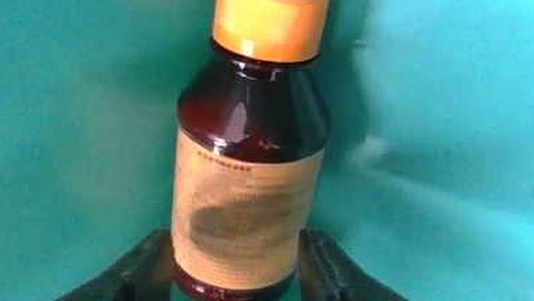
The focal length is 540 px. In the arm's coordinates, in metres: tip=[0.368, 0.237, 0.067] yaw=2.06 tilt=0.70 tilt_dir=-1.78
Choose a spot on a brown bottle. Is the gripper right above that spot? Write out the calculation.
Brown bottle: pixel (252, 112)
Going straight down, the gripper lands at: (235, 238)
Error right in the picture ≈ 0.004 m
Error up in the picture ≈ 0.037 m
Picture right, in the arm's axes = (cos(yaw), sin(yaw)) = (cos(2.06), sin(2.06)) = (-0.470, 0.883)
Picture up, in the arm's axes = (-sin(yaw), cos(yaw)) = (-0.883, -0.470)
Move = error right · picture right + error up · picture up = 0.004 · (-0.470, 0.883) + 0.037 · (-0.883, -0.470) = (-0.035, -0.014) m
New position = tip + move = (0.368, 0.237) + (-0.035, -0.014) = (0.333, 0.223) m
Distance to move = √((-0.035)² + (-0.014)²) = 0.038 m
Lined up (within 0.02 m)? 0.038 ≥ 0.02, so no
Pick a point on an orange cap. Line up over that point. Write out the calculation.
Orange cap: pixel (271, 12)
Going straight down, the gripper lands at: (235, 238)
Error right in the picture ≈ 0.009 m
Error up in the picture ≈ 0.061 m
Picture right, in the arm's axes = (cos(yaw), sin(yaw)) = (cos(2.06), sin(2.06)) = (-0.470, 0.883)
Picture up, in the arm's axes = (-sin(yaw), cos(yaw)) = (-0.883, -0.470)
Move = error right · picture right + error up · picture up = 0.009 · (-0.470, 0.883) + 0.061 · (-0.883, -0.470) = (-0.058, -0.021) m
New position = tip + move = (0.368, 0.237) + (-0.058, -0.021) = (0.310, 0.216) m
Distance to move = √((-0.058)² + (-0.021)²) = 0.062 m
Lined up already (within 0.02 m)? 0.062 ≥ 0.02, so no
